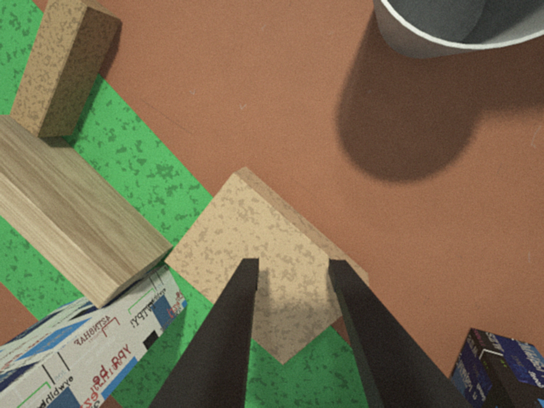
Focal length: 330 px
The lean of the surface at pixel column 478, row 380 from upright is 0 degrees.
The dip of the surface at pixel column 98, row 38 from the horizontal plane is 90 degrees.
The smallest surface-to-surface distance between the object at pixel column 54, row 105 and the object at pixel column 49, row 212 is 0.4 centimeters.
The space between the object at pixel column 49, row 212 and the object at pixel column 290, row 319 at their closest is 0.6 centimeters.
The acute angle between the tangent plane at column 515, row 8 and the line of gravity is 6 degrees.
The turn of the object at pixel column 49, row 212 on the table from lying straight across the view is 43 degrees.
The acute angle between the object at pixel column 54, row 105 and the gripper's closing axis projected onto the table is 55 degrees.
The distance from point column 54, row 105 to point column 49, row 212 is 6.7 centimeters.
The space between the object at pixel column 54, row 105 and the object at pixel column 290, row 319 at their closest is 10.9 centimeters.
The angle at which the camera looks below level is 69 degrees.
